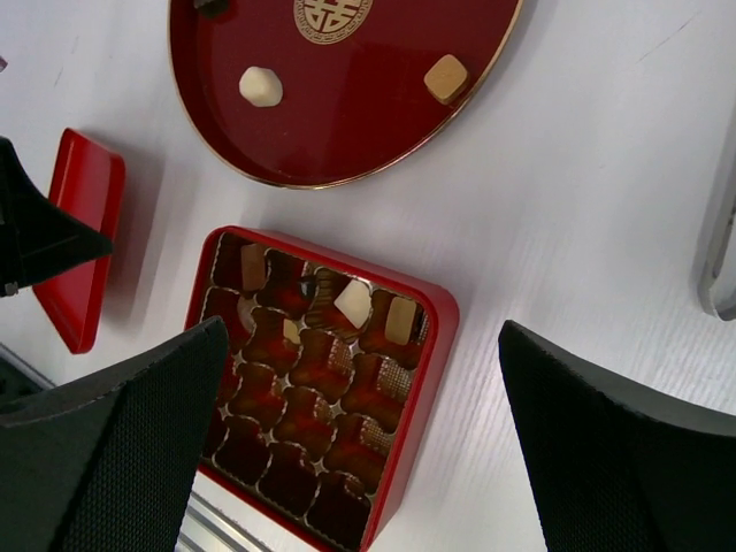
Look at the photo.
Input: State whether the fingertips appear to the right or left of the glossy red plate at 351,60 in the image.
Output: right
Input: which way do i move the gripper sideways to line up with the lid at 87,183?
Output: left
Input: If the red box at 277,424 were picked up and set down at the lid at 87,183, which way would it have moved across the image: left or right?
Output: left
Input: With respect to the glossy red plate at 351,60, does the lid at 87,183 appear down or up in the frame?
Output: down
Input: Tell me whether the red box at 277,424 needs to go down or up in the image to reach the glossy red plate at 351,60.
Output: up
